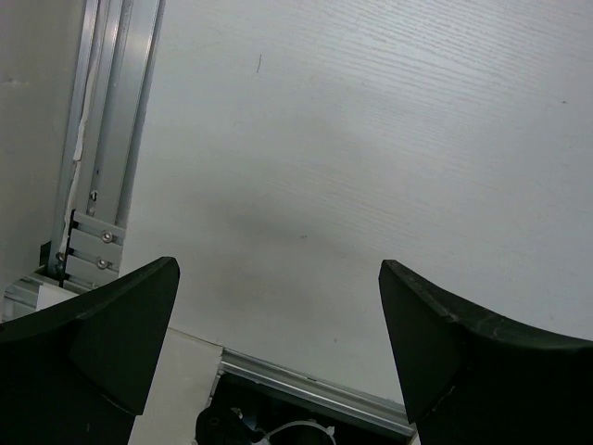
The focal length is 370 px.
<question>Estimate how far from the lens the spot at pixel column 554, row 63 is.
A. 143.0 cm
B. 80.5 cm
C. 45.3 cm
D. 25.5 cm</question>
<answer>D.</answer>
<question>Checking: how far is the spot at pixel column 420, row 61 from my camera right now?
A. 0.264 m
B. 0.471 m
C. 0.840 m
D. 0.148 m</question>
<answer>A.</answer>
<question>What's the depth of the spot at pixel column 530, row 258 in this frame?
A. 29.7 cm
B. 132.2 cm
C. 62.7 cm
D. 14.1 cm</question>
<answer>A.</answer>
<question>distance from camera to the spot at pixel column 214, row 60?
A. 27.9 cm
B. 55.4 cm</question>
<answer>A.</answer>
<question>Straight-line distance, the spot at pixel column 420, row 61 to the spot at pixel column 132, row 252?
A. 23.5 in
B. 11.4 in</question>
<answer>B.</answer>
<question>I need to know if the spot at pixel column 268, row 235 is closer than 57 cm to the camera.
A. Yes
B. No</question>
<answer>A.</answer>
